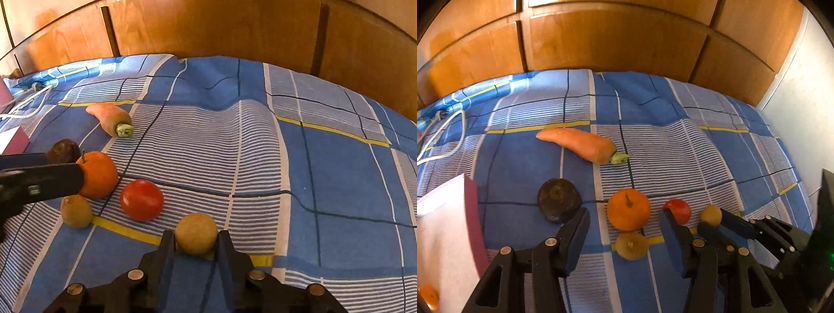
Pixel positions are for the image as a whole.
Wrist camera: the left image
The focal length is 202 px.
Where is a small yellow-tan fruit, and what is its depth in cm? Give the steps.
Pixel: (197, 232)
Endpoints: (174, 230), (216, 237)
Span in the image = √((216 − 174)² + (237 − 230)²) = 43 px
Physical span ≈ 2.5 cm
Distance = focal length × physical span ÷ span in the image = 202 × 2.5 ÷ 43 = 11.7 cm
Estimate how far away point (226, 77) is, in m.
0.223
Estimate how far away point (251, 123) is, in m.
0.176
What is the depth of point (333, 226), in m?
0.122
